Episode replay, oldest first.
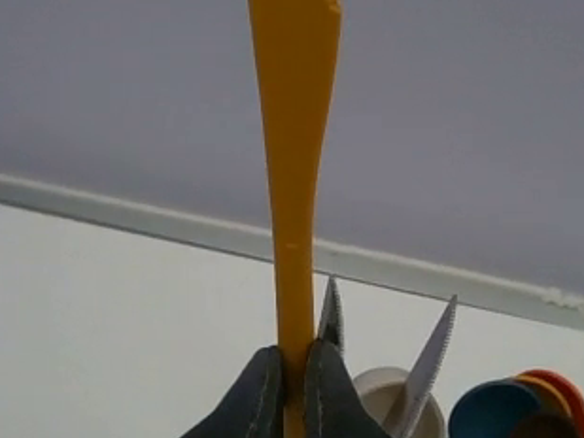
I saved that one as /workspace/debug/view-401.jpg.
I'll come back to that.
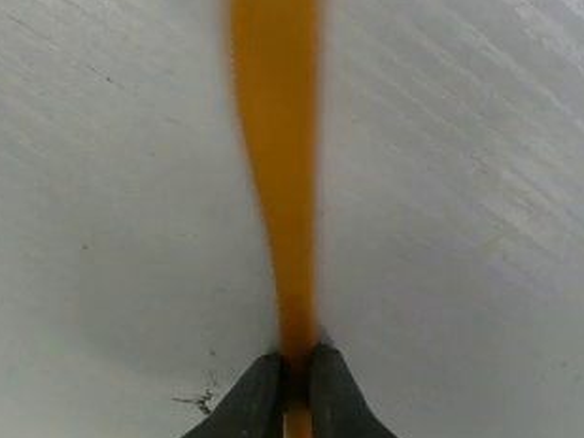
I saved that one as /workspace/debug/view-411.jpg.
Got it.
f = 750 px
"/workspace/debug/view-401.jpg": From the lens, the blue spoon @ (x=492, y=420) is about 30.3 cm away.
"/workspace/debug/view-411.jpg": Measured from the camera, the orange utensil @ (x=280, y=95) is 11.6 cm away.
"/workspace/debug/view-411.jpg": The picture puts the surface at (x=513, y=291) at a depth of 13.4 cm.
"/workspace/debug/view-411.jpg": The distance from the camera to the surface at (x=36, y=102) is 12.0 cm.
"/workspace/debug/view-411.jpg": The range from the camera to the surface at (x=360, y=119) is 11.8 cm.
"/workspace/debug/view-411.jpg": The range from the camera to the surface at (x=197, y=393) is 11.4 cm.
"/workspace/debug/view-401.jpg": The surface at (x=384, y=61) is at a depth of 51.0 cm.
